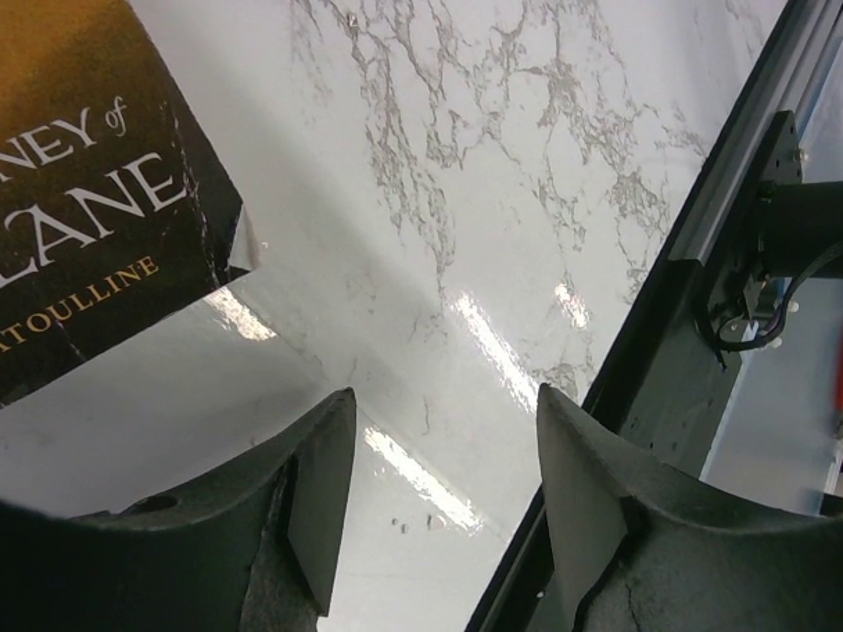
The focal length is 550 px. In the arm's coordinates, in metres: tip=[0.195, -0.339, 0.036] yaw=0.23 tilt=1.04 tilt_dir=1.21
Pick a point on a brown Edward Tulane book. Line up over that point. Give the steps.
Brown Edward Tulane book: at (121, 214)
Spot straight below the gripper: (384, 389)
Offset right in the image: about -0.078 m
Offset up in the image: about 0.043 m
Image right, in the arm's axes = (cos(yaw), sin(yaw)) = (cos(0.23), sin(0.23)) = (0.974, 0.228)
Image up, in the arm's axes = (-sin(yaw), cos(yaw)) = (-0.228, 0.974)
Move = offset right * image right + offset up * image up = -0.078 * (0.974, 0.228) + 0.043 * (-0.228, 0.974) = (-0.086, 0.024) m
New position = tip + move = (0.195, -0.339) + (-0.086, 0.024) = (0.109, -0.315) m
Length of the move = sqrt((-0.086)^2 + 0.024^2) = 0.089 m
Lined up before moving (within 0.02 m)? 0.089 >= 0.02, so no
